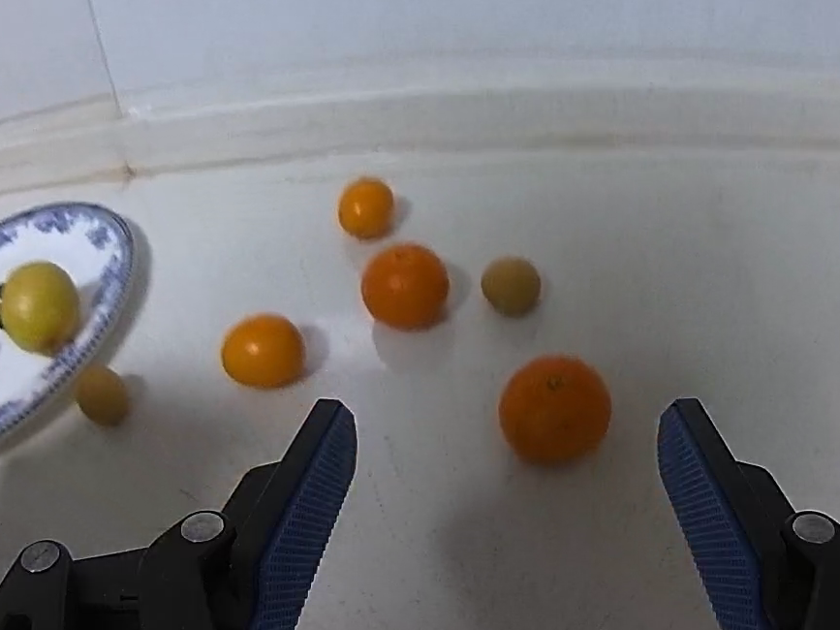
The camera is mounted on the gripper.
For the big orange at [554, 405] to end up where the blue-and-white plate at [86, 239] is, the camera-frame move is 0.288 metres left, 0.060 metres up and 0.114 metres forward.
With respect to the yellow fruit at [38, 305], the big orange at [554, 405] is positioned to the right in the frame.
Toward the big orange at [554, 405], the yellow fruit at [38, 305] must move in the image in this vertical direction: down.
